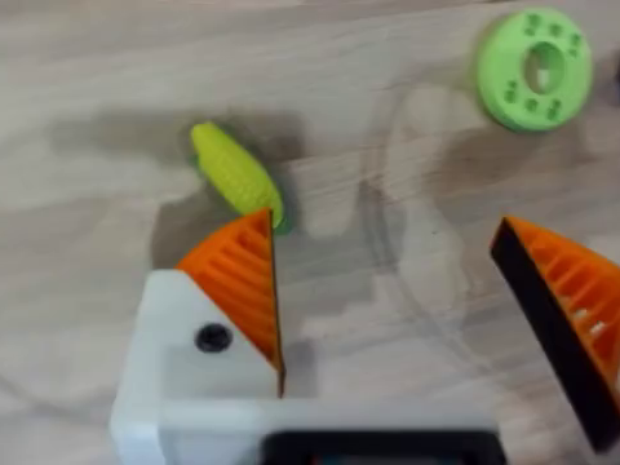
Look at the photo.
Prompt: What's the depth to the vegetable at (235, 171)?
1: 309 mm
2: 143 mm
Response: 1

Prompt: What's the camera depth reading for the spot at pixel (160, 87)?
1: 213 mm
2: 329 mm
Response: 2

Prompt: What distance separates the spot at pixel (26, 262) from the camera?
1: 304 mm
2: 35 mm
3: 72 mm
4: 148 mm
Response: 1

